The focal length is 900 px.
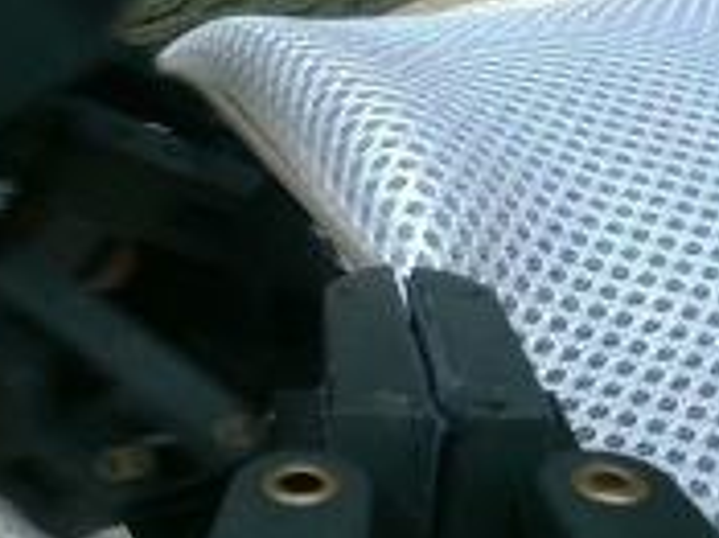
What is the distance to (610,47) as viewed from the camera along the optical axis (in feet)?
0.73

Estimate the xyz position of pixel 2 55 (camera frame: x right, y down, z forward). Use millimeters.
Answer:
(-43, -26, 106)

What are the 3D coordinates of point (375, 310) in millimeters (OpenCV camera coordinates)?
(2, 5, 98)

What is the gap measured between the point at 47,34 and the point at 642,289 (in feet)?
0.37

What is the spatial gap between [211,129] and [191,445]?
6.9 cm

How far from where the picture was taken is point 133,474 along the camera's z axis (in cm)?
12.7

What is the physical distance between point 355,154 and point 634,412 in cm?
6.2

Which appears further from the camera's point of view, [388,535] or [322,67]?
[322,67]

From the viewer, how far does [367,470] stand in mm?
79

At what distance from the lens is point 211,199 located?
0.511 ft

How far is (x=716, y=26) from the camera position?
243mm

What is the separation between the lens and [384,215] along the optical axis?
0.14m

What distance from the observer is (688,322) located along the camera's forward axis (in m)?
0.17

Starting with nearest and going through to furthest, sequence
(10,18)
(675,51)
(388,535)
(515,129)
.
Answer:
(388,535) < (10,18) < (515,129) < (675,51)

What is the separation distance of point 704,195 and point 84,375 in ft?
0.43

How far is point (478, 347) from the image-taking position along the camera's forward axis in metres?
0.09

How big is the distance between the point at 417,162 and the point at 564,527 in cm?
9.6

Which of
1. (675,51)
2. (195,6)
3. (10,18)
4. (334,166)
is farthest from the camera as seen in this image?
(195,6)

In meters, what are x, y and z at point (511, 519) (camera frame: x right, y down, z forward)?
(0.013, 0.022, 0.078)

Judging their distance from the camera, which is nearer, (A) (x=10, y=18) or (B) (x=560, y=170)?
(A) (x=10, y=18)

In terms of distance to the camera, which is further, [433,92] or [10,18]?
[433,92]

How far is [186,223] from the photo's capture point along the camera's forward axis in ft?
0.52

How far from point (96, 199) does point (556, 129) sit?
96 mm
